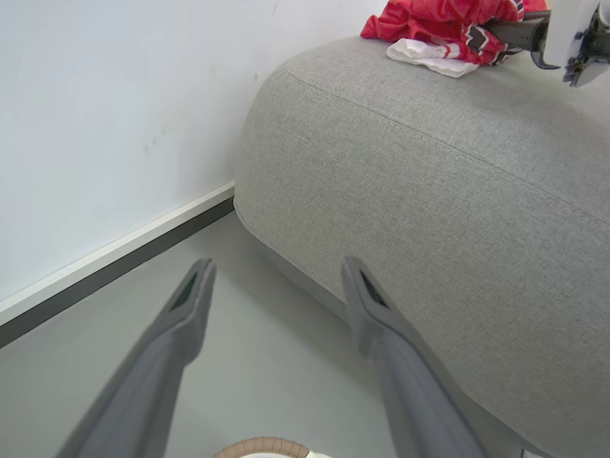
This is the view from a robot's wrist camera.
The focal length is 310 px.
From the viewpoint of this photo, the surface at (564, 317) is 25.9 cm away.
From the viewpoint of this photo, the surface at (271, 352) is 44.5 cm away.
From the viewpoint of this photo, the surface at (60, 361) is 36.5 cm away.
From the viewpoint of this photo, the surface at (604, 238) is 24.4 cm away.
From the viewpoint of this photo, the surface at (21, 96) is 26.3 cm away.
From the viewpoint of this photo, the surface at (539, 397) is 29.8 cm away.
